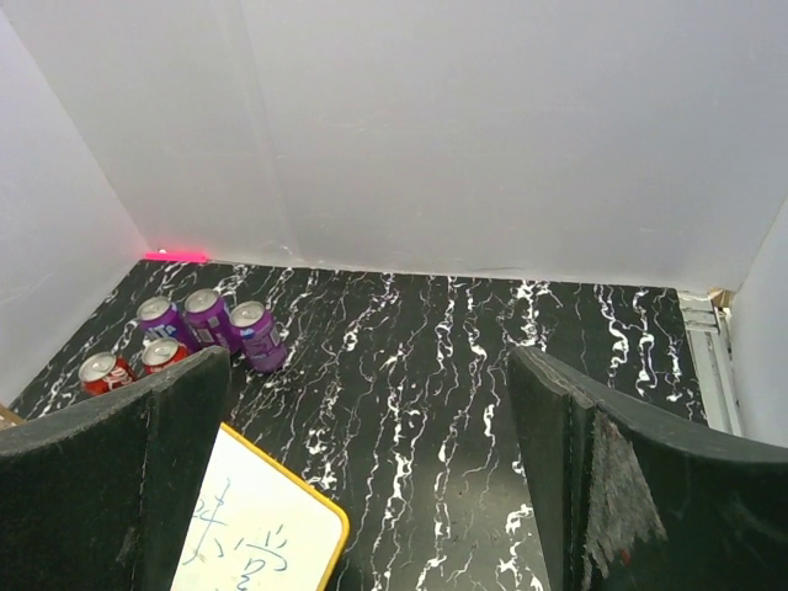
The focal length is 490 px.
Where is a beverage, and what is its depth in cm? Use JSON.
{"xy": [206, 307], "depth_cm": 77.2}
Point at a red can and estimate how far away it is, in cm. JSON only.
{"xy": [105, 372], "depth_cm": 69.3}
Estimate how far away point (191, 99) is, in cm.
81.7
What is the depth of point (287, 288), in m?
0.953
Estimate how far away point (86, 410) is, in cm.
8.9
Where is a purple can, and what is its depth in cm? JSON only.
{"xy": [253, 323], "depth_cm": 73.3}
